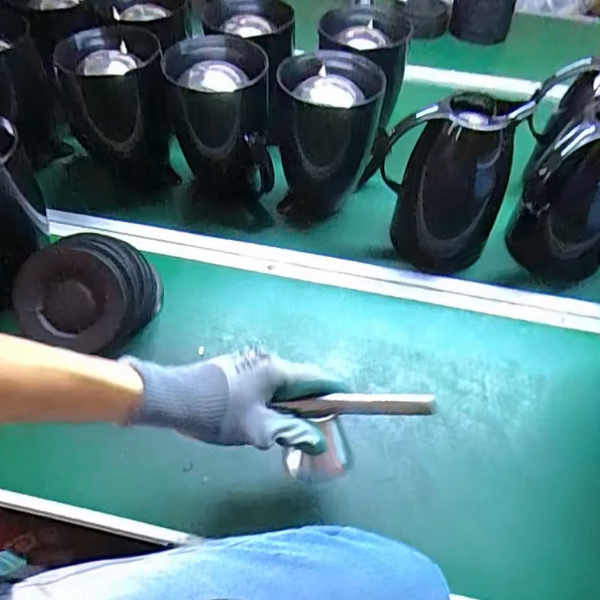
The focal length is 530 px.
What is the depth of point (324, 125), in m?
0.659
